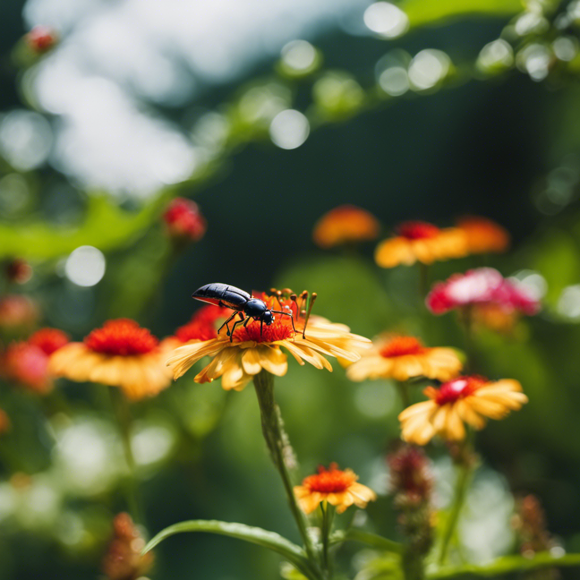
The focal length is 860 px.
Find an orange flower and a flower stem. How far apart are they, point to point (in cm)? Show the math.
Orange flower: pixel (268, 346), depth ≈ 17.4 cm
Flower stem: pixel (280, 450), depth ≈ 17.1 cm
Offset across the image ≈ 2.1 cm
Depth offset = 17.4 - 17.1 = 0.3 cm
Straight-line distance = √(offset across the image² + depth offset²) = √(2.1² + 0.3²) = 2.1 cm
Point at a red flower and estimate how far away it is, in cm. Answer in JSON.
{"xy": [480, 292], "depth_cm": 23.2}
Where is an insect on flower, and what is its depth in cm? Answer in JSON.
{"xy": [239, 305], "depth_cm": 18.3}
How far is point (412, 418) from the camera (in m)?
0.18
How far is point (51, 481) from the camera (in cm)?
28.3
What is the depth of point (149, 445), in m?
0.29
